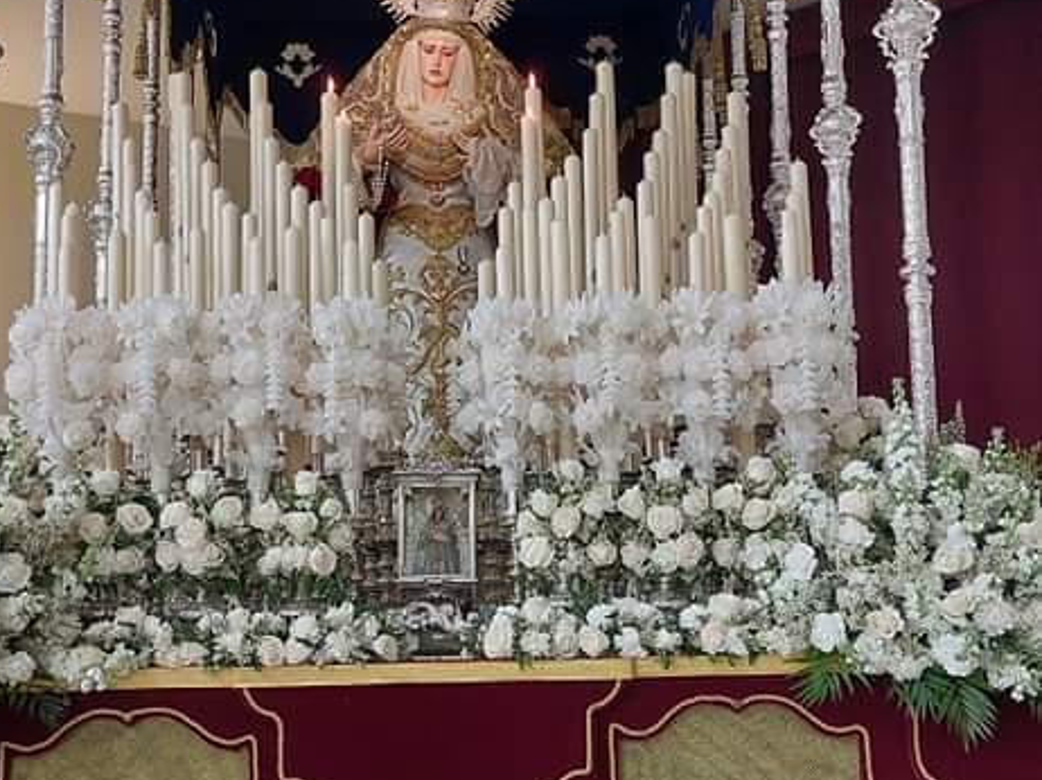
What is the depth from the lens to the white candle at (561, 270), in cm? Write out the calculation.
Opposite edges: (561, 222), (562, 305)
Physical size parallel to the image plane ≈ 20.0 cm
Apparent size = √((562 − 561)² + (305 − 222)²) = 83 px
Focal length ≈ 1620 px
Distance from the camera = focal length × physical size ÷ apparent size = 1620 × 20.0 ÷ 83 = 390.4 cm
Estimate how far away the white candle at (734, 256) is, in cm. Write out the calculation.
Opposite edges: (735, 214), (738, 298)
Physical size parallel to the image plane ≈ 19.9 cm
Apparent size = √((738 − 735)² + (298 − 214)²) = 84 px
Distance from the camera = focal length × physical size ÷ apparent size = 1620 × 19.9 ÷ 84 = 383.8 cm
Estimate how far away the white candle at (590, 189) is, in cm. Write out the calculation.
Opposite edges: (589, 130), (591, 263)
Physical size parallel to the image plane ≈ 33.2 cm
Apparent size = √((591 − 589)² + (263 − 130)²) = 133 px
Distance from the camera = focal length × physical size ÷ apparent size = 1620 × 33.2 ÷ 133 = 404.4 cm
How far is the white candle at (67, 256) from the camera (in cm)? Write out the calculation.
Opposite edges: (72, 201), (66, 298)
Physical size parallel to the image plane ≈ 23.6 cm
Apparent size = √((72 − 66)² + (298 − 201)²) = 97 px
Distance from the camera = focal length × physical size ÷ apparent size = 1620 × 23.6 ÷ 97 = 394.1 cm
